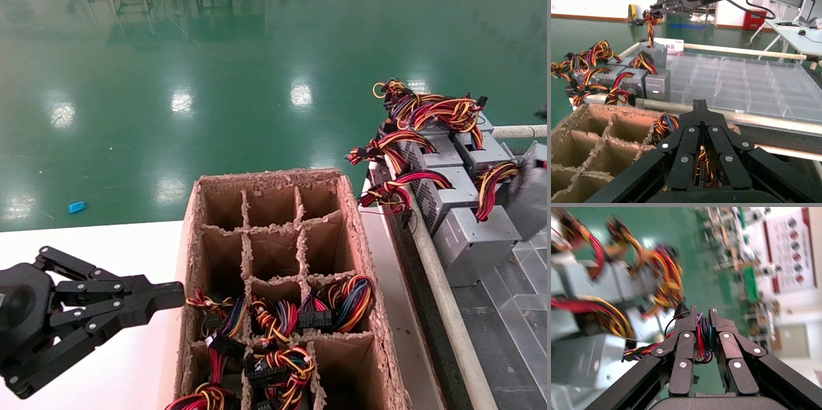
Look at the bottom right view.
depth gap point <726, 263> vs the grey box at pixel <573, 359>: 3.8 meters
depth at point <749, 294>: 5.1 meters
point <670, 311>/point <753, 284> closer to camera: Point <670, 311>
